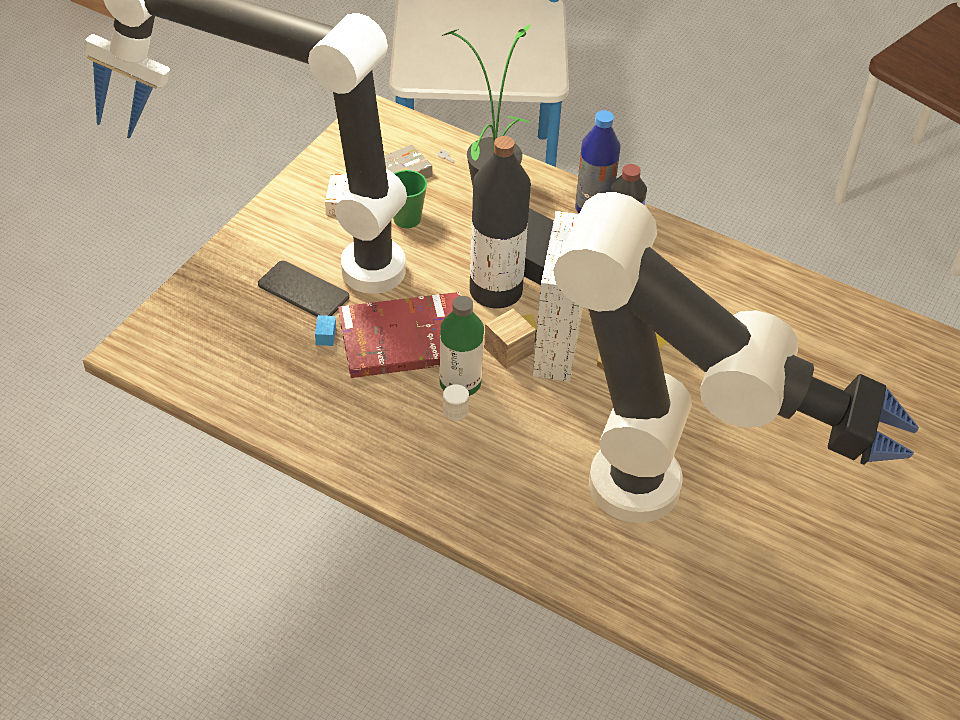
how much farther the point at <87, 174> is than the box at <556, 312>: 1.80 meters
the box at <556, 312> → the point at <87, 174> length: 2.20 meters
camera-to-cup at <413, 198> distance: 2.39 meters
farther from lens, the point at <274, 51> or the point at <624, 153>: The point at <624, 153>
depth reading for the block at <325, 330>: 2.26 meters
